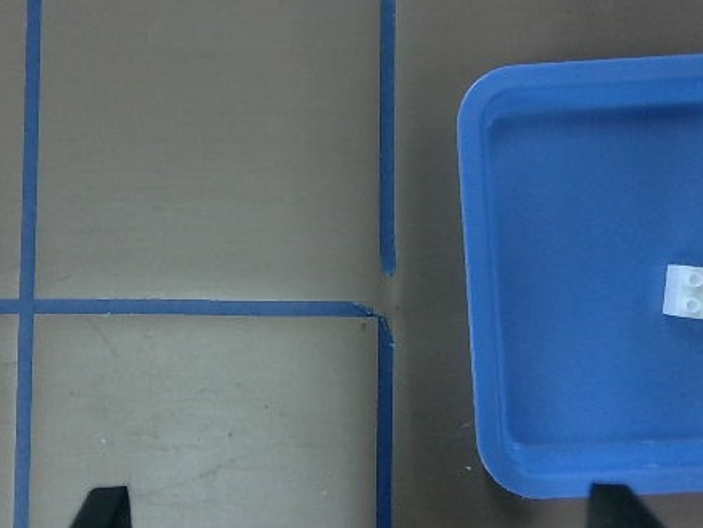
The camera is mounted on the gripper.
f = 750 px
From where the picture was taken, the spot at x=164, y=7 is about 0.492 meters away.
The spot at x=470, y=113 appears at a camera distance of 0.464 meters.
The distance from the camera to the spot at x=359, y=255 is 0.497 meters.
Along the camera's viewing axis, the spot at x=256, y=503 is 0.498 meters out.
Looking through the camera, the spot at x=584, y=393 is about 0.499 meters away.
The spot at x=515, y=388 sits 0.498 meters from the camera.
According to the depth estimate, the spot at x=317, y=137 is 0.496 meters from the camera.
